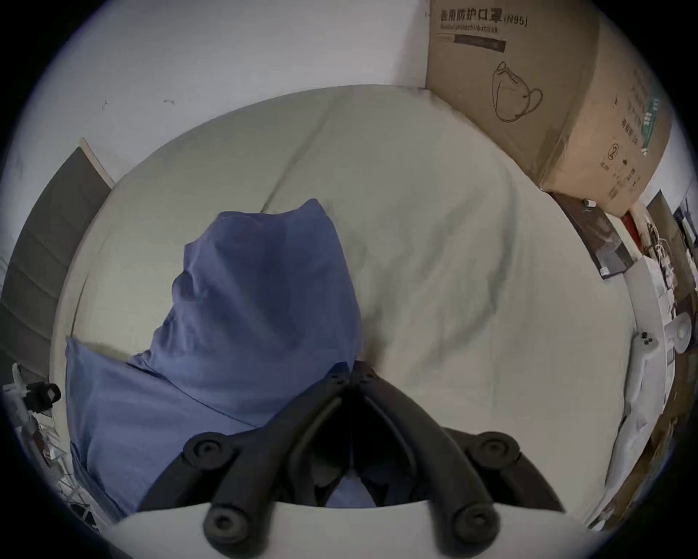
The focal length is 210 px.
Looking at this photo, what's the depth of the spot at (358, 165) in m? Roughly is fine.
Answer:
about 0.22 m
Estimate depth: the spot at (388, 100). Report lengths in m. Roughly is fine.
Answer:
about 0.36 m
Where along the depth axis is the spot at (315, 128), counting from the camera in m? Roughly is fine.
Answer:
about 0.28 m
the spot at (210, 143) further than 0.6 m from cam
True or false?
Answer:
false
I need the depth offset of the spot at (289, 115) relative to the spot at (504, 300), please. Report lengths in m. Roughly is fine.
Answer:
about 0.20 m
